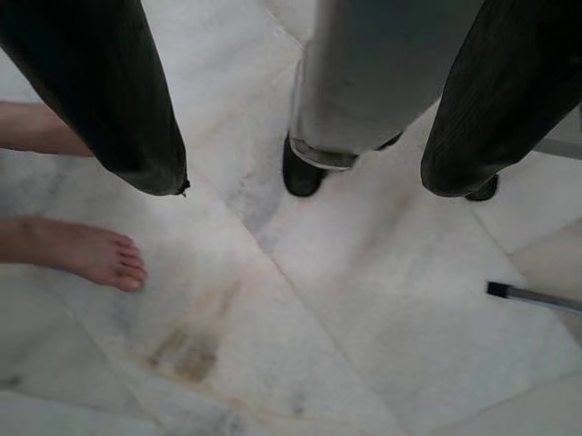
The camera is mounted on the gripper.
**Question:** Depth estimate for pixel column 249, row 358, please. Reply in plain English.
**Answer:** From where the picture was taken, pixel column 249, row 358 is about 60.9 centimeters away.

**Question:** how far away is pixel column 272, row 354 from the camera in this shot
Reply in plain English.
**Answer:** Pixel column 272, row 354 lies at roughly 61.0 centimeters from the camera.

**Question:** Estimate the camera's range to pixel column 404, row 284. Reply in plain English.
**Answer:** Measured from the camera, pixel column 404, row 284 is 61.5 centimeters away.

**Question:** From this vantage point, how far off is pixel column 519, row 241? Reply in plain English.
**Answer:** Seen from the camera, pixel column 519, row 241 lies at a depth of 62.2 centimeters.

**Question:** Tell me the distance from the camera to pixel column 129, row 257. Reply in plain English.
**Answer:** The scene depth at pixel column 129, row 257 is 59.7 centimeters.

